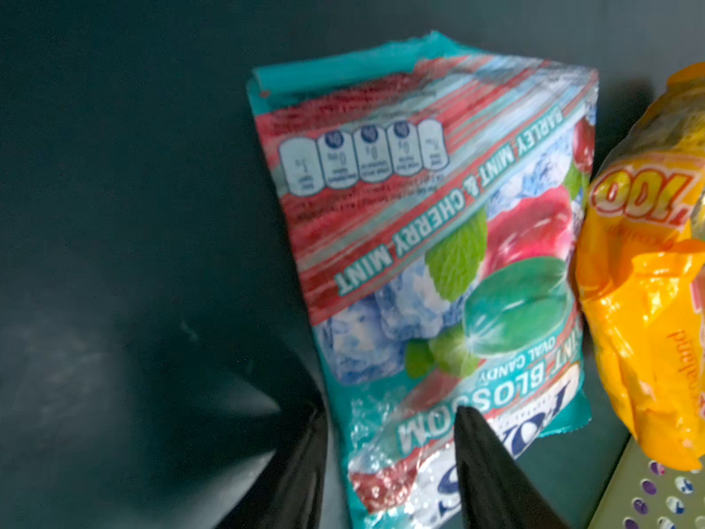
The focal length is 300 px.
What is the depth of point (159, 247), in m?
0.065
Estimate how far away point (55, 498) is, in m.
0.064
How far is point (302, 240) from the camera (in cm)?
6.8
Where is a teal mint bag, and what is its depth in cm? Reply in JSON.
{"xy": [427, 142], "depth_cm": 7.3}
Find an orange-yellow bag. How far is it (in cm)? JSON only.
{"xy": [697, 241], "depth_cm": 10.0}
